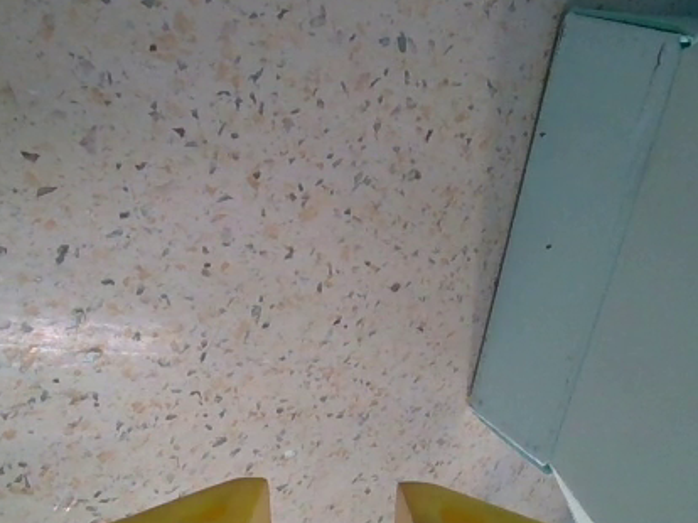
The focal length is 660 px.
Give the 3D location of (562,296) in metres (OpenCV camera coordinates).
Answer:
(0.070, 0.011, 0.218)

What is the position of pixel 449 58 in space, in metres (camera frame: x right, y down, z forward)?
(0.027, -0.055, 0.181)

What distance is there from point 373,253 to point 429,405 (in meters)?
0.08

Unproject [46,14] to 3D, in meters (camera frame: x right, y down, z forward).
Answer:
(-0.054, -0.044, 0.115)

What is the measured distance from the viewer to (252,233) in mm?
163

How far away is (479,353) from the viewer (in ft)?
0.83

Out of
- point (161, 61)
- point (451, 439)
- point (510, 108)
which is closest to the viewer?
point (161, 61)

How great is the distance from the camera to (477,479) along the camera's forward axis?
0.30 m

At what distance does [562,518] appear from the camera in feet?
1.28

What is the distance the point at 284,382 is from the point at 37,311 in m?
0.08

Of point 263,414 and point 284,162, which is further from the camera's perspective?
point 263,414

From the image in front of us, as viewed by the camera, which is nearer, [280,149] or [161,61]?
[161,61]

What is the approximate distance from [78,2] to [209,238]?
0.06 m

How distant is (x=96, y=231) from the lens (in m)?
0.14

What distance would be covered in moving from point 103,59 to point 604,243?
15.0cm

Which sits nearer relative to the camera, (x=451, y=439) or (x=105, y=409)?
(x=105, y=409)

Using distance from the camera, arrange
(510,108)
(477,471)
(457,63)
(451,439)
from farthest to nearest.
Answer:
1. (477,471)
2. (451,439)
3. (510,108)
4. (457,63)

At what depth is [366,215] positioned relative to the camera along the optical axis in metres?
0.19

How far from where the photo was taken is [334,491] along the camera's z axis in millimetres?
232

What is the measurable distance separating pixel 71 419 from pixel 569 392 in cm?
15.2

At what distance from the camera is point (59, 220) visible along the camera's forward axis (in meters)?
0.13

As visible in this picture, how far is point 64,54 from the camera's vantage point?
11.9 centimetres

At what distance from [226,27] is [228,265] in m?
0.06
